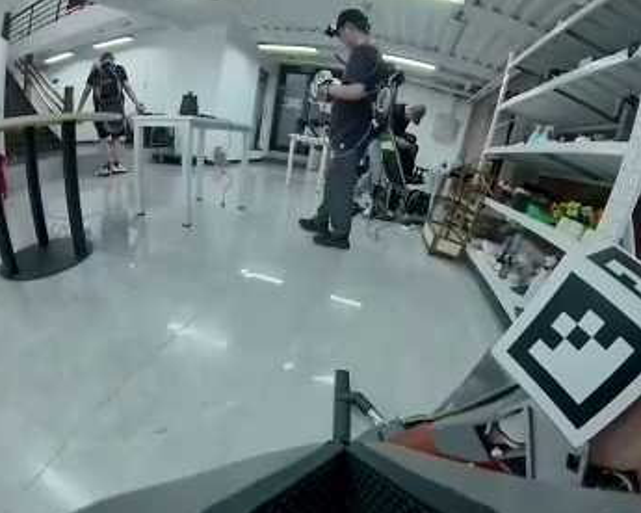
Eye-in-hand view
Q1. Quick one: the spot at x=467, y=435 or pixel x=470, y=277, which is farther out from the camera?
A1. My answer is pixel x=470, y=277.

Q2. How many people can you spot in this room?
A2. There are three people in view.

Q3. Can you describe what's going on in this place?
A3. This is a bright indoor workspace with a shiny pale floor, white tables and a tall shelving unit full of items on the right. A few people in dark clothes are standing or busy around the room, some wearing gear on their backs. A black-and-white patterned marker and part of the gripper show up close at the bottom and right.

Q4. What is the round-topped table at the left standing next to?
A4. A white rectangular table

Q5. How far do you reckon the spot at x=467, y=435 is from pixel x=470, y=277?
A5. Roughly 2.20 meters in a straight line.

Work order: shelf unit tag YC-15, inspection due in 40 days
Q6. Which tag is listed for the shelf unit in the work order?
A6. YC-15

